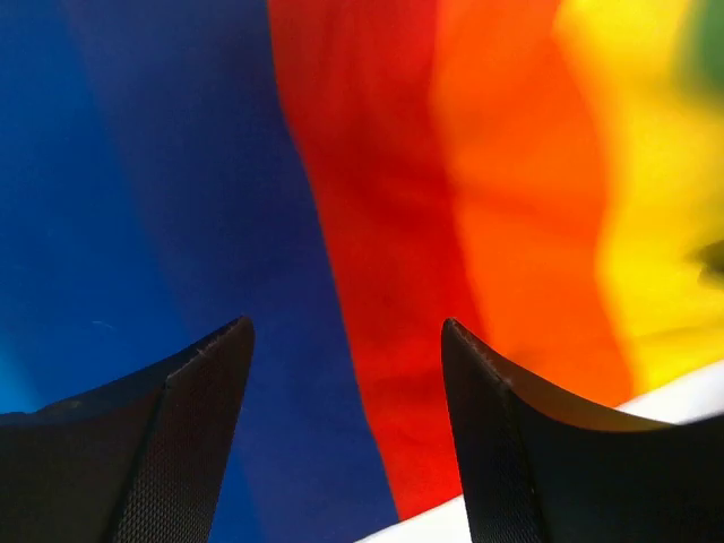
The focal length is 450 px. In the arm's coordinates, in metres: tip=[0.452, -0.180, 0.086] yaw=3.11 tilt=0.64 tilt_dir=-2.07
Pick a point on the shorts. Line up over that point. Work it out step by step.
Shorts: at (373, 226)
Going straight down, the gripper lands at: (307, 271)
Offset right in the picture ≈ 0.030 m
Offset up in the picture ≈ 0.021 m
Picture right, in the arm's axes = (cos(yaw), sin(yaw)) = (cos(3.11), sin(3.11)) = (-1.000, 0.032)
Picture up, in the arm's axes = (-sin(yaw), cos(yaw)) = (-0.032, -1.000)
Move = offset right * picture right + offset up * picture up = 0.030 * (-1.000, 0.032) + 0.021 * (-0.032, -1.000) = (-0.031, -0.020) m
New position = tip + move = (0.452, -0.180) + (-0.031, -0.020) = (0.421, -0.200) m
Distance to move = sqrt((-0.031)^2 + (-0.020)^2) = 0.037 m
Lined up to begin with (within 0.02 m)? 0.037 >= 0.02, so no
